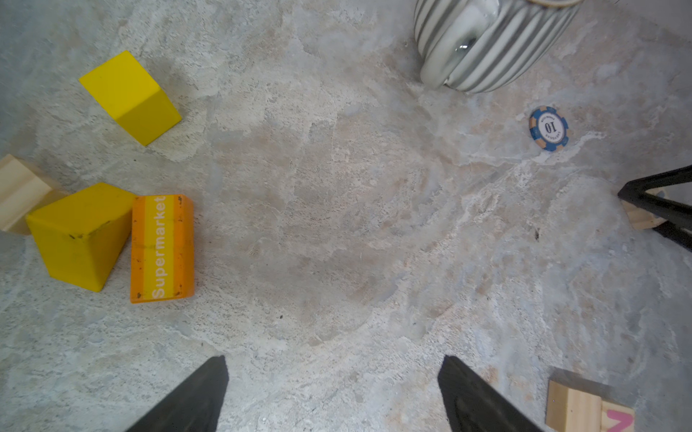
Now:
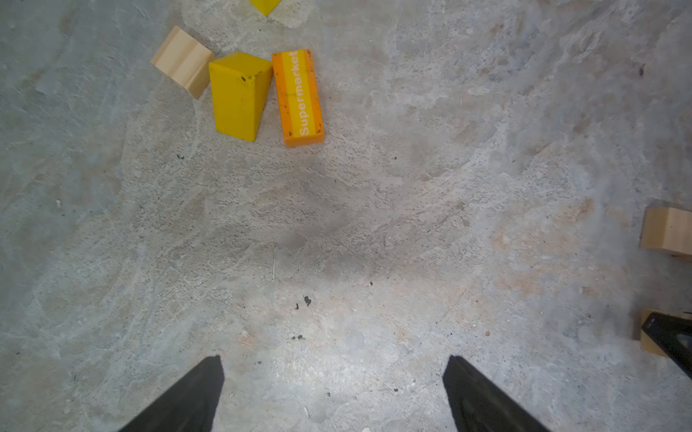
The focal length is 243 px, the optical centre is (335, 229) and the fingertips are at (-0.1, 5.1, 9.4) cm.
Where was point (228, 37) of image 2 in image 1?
[92, 164]
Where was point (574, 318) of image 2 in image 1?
out of view
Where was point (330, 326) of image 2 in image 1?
out of view
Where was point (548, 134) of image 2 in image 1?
[451, 295]
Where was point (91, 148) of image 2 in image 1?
out of view
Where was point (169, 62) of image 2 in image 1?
out of view
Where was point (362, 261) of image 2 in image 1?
out of view
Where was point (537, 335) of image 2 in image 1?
out of view
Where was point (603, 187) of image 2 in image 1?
[507, 355]
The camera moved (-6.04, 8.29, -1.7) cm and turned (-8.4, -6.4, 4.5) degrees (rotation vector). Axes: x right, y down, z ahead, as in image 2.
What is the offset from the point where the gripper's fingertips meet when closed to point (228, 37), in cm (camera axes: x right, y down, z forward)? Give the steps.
Match in image 1: (92, 164)
Lens distortion: small, but non-square pixels can throw off triangulation
Estimated depth ≈ 18.1 cm
Right of the camera ≈ -7.9 cm
Down from the camera ≈ -13.4 cm
Offset = (right, down, depth) − fingertips = (-7.9, -13.4, 18.1) − (-0.1, 5.1, 9.4) = (-7.8, -18.5, 8.7) cm
Would closing now pinch that exact spot? no
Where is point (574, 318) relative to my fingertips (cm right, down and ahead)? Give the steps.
Match in image 1: out of view, so can't triangulate
Estimated depth ≈ 19.2 cm
Right of the camera ≈ 19.1 cm
Down from the camera ≈ 6.5 cm
Offset = (right, down, depth) − fingertips = (19.1, 6.5, 19.2) − (-0.1, 5.1, 9.4) = (19.2, 1.4, 9.8) cm
Would closing now pinch that exact spot? no
